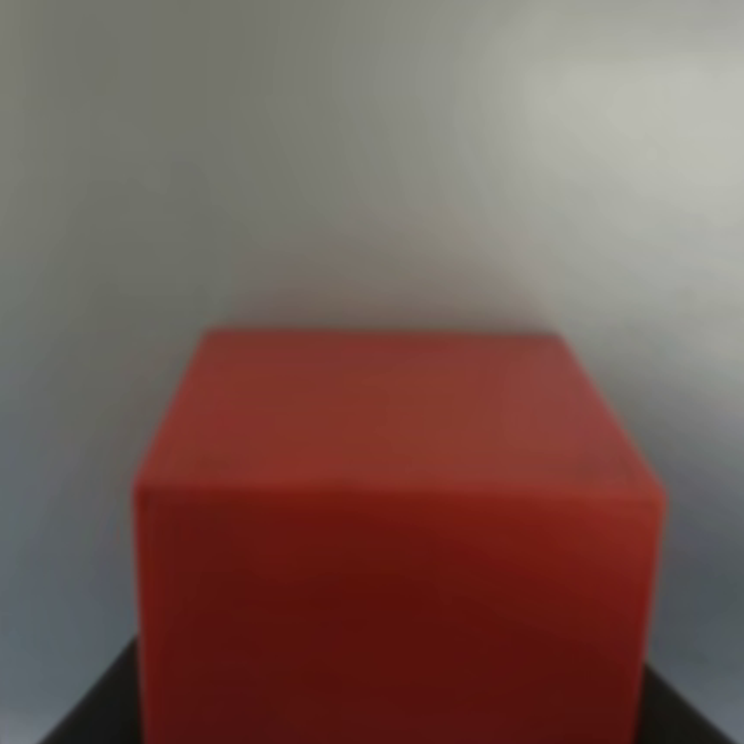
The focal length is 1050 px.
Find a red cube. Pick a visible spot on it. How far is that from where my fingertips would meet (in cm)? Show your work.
Where the fingertips would meet: pixel (381, 665), depth ~ 12.4 cm
Red cube: pixel (398, 531), depth ~ 7.7 cm
Ahead = object depth - fingertip depth = 7.7 - 12.4 = -4.7 cm
Right of the fingertips ~ 0.0 cm
Down from the fingertips ~ -2.1 cm
Total distance = sqrt(ahead**2 + right**2 + down**2) = sqrt((-4.7)**2 + 0.0**2 + (-2.1)**2) = 5.1 cm
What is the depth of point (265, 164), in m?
0.110
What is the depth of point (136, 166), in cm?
11.1
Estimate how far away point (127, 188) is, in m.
0.112
